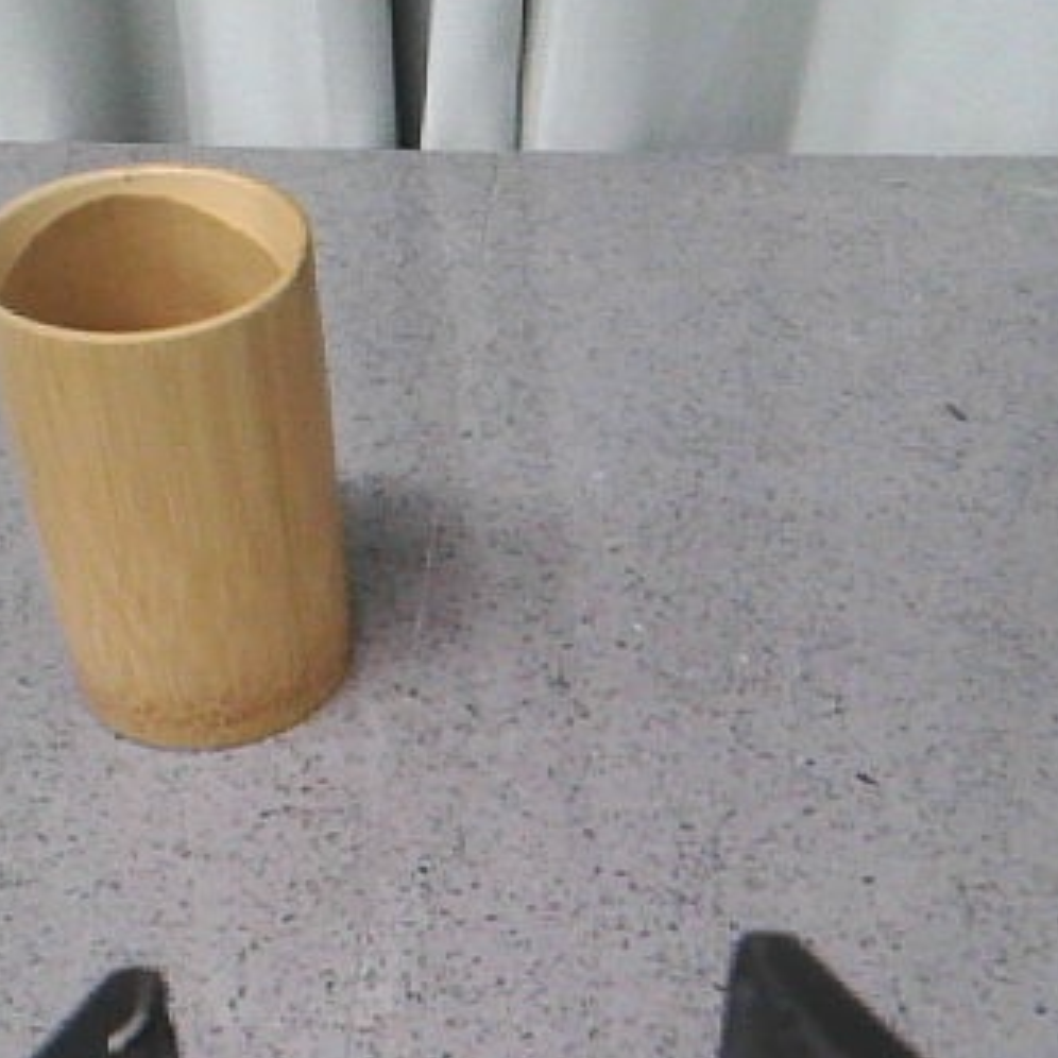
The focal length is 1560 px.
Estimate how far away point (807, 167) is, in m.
0.653
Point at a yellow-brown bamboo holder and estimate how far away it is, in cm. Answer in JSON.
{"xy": [144, 294], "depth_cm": 40.2}
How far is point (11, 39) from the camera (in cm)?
66.9
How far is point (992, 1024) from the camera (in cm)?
34.9
